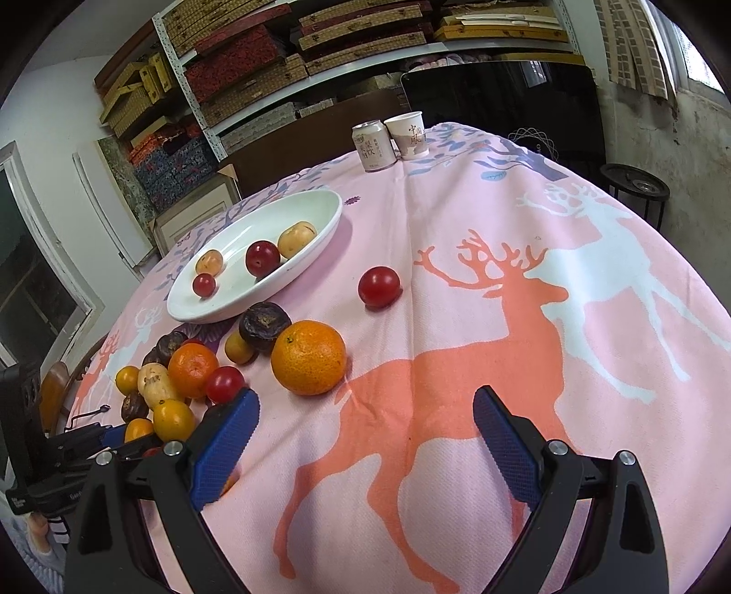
### distance camera point (518,399)
12.5 cm or so.

### what depth is point (558,257) at
Approximately 17.1 cm.

### What's the distance to point (265,253) from the camera position?
Roughly 26.7 cm.

### What is the depth value of point (482,477)?
About 10.3 cm from the camera.

